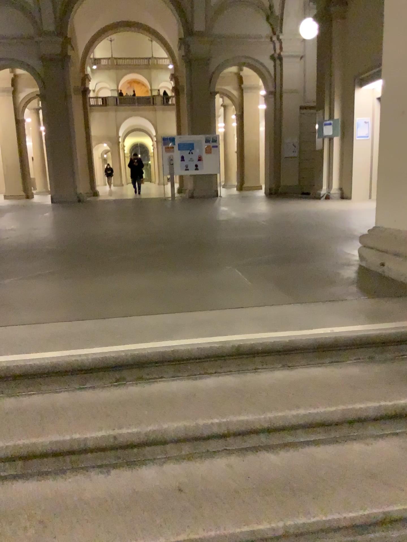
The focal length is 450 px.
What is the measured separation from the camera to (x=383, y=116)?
2.84 m

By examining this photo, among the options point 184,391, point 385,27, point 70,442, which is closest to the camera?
point 70,442

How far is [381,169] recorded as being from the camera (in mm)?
2896

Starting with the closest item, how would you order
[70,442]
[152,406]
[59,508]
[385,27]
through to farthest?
[59,508], [70,442], [152,406], [385,27]

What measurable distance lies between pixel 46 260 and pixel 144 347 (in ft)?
7.24

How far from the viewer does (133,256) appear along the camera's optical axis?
149 inches

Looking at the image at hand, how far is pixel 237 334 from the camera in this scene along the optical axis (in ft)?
6.13

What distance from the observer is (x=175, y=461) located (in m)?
1.50

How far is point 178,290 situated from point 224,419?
1.19 meters

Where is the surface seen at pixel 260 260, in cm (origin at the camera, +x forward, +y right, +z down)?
(344, 45, -4)

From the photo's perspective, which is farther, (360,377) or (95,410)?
(360,377)

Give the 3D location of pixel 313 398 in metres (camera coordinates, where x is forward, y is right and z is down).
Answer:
(1.62, 0.40, 0.48)

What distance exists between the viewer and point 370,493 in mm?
1353

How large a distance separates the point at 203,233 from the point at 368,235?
218 centimetres

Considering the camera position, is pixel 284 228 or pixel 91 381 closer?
pixel 91 381

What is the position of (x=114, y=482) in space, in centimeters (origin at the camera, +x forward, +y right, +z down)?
(141, -28, 69)

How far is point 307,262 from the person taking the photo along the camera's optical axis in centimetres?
330

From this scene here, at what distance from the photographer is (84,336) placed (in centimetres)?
190

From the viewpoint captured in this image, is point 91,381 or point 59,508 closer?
point 59,508

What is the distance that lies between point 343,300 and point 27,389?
5.03 ft

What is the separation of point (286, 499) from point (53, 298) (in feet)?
5.59

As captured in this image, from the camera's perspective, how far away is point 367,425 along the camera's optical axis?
5.39 ft

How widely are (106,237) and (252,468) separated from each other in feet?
12.0
